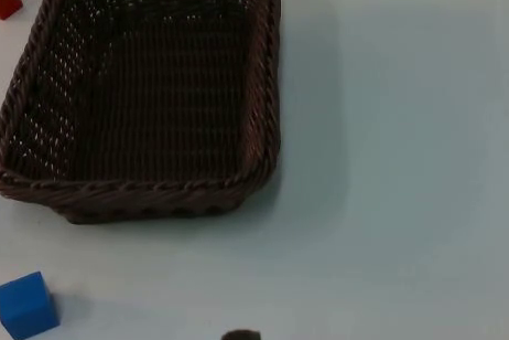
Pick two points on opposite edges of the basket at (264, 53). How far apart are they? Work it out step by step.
Actual span ≈ 19.1 cm
Opposite edges: (10, 81), (278, 83)
Span in pixels = √((278 - 10)² + (83 - 81)²) = 268 px
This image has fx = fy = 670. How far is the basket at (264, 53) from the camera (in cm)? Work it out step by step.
Depth = focal length × actual span / span in pixels = 670 × 19.1 / 268 = 47.8 cm
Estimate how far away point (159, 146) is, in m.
0.527
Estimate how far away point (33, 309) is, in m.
0.417
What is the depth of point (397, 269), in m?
0.455
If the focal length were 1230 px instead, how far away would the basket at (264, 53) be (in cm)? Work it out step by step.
Depth = focal length × actual span / span in pixels = 1230 × 19.1 / 268 = 87.7 cm
